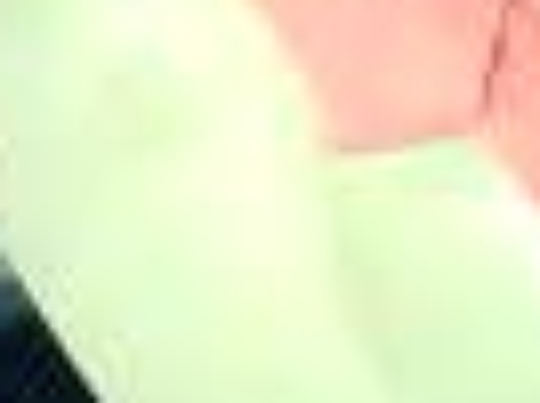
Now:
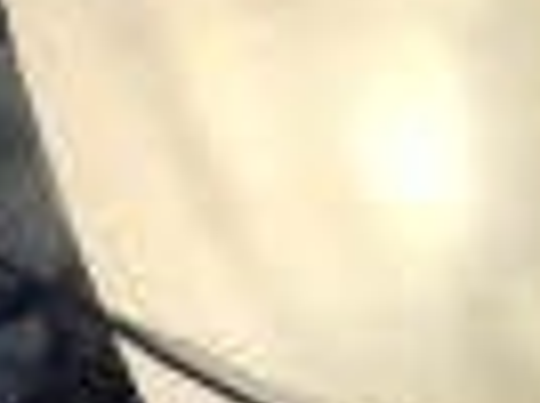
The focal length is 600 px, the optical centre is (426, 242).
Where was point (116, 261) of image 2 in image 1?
out of view
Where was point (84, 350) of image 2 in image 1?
out of view
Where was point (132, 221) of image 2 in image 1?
out of view
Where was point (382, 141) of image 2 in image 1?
out of view
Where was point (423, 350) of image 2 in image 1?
out of view
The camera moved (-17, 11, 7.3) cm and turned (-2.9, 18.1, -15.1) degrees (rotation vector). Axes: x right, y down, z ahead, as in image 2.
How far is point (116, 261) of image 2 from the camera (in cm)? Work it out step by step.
In image 1: out of view, so can't triangulate
Depth by eye: about 25.1 cm
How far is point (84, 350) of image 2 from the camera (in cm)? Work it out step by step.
In image 1: out of view, so can't triangulate
Depth by eye: about 124.6 cm
